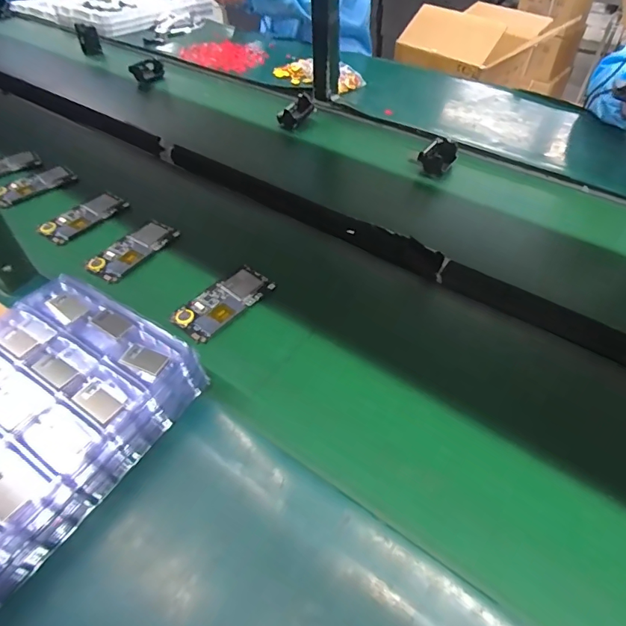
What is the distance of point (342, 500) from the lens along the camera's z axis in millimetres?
394

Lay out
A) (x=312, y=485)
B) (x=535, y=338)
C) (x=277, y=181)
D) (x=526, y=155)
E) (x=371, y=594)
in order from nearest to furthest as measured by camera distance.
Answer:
1. (x=371, y=594)
2. (x=312, y=485)
3. (x=535, y=338)
4. (x=526, y=155)
5. (x=277, y=181)

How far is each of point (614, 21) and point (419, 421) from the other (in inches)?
103.44

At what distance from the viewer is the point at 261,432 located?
1.478 feet

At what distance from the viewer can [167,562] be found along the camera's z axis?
38.0 centimetres

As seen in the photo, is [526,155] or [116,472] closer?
[116,472]

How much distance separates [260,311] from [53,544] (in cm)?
29.4

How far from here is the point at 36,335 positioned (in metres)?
0.480

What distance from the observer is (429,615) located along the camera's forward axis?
341mm

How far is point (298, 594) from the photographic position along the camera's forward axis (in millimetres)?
363

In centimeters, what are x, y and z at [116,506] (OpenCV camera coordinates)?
(-17.2, 16.9, 41.3)

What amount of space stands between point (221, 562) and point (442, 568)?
177 mm

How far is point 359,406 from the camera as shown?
1.572 feet

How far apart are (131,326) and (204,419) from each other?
12.0cm

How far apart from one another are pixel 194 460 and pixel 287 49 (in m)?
1.188

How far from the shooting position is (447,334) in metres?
0.631

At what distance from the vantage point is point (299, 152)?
1.063 meters

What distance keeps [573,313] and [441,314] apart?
17.4 centimetres

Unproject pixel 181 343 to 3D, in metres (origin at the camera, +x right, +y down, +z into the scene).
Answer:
(-0.124, 0.028, 0.431)

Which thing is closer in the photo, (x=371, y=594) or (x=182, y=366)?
(x=371, y=594)

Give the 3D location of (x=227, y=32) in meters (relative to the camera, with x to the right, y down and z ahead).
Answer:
(-0.283, -0.932, 1.440)

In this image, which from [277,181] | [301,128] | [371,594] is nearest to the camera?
[371,594]

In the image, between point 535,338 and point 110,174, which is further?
point 110,174
